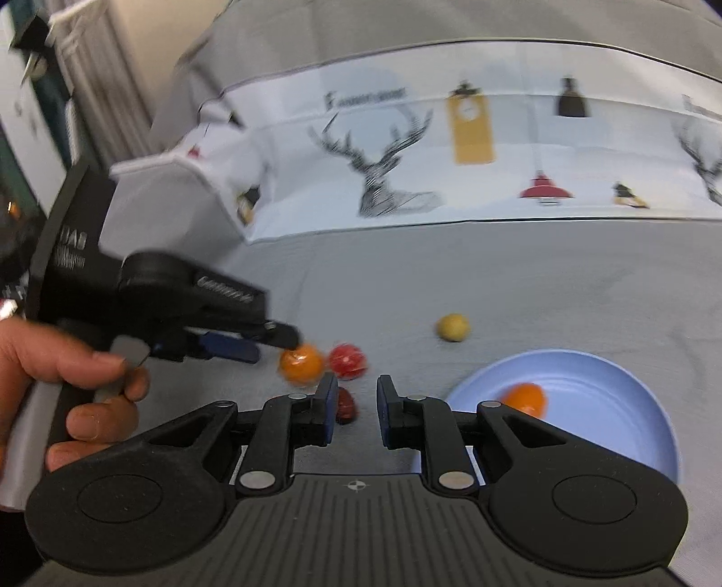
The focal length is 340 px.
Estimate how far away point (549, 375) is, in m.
0.234
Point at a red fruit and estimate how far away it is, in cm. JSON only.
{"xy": [346, 360], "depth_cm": 28.7}
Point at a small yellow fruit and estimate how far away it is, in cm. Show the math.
Pixel: (452, 328)
Opposite edges: (452, 313), (452, 342)
Size in pixels = 342 - 313 = 29 px
Actual size ≈ 2.6 cm
Depth = focal length · actual size / size in pixels = 340 · 2.6 / 29 = 30.5 cm
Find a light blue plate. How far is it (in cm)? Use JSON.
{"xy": [609, 398], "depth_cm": 20.4}
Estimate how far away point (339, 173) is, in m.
0.523
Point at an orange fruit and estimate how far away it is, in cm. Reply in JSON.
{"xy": [301, 365], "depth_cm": 28.5}
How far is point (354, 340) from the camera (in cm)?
32.8
